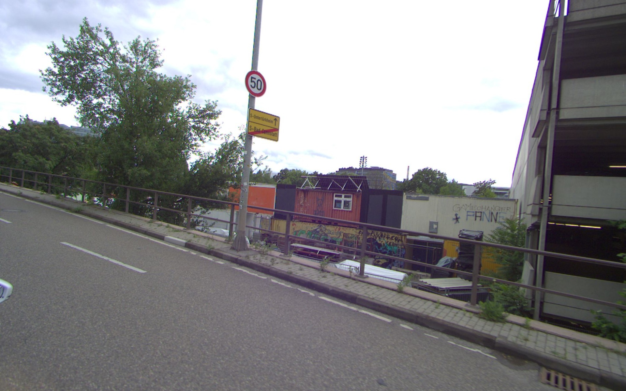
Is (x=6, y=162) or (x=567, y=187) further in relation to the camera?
(x=6, y=162)

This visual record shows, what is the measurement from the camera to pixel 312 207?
87.7ft

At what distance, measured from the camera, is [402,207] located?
2292 centimetres

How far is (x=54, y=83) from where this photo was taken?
1428cm

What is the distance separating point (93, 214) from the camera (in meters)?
11.8

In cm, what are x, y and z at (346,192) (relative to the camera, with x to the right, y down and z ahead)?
(256, -92, 2543)

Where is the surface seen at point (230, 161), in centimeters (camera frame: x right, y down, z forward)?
(-393, -196, 1509)

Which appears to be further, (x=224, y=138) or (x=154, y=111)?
(x=224, y=138)

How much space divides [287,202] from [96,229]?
19114 millimetres

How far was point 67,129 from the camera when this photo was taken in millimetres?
29282

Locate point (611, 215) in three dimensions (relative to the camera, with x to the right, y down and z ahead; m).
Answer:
(8.41, 0.30, 9.12)

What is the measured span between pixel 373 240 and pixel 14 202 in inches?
796

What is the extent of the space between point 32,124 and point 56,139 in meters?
4.30

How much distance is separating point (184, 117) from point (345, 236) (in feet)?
45.7

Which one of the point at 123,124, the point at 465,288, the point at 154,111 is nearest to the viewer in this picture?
the point at 123,124

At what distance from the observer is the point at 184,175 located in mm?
16879

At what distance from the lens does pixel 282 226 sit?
2820 centimetres

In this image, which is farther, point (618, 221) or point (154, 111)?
point (154, 111)

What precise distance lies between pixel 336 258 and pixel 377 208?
9.56 metres

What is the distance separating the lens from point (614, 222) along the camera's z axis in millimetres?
8666

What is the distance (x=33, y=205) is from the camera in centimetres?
1344

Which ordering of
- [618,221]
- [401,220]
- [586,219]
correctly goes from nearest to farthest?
[618,221], [586,219], [401,220]

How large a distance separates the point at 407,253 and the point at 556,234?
28.5m
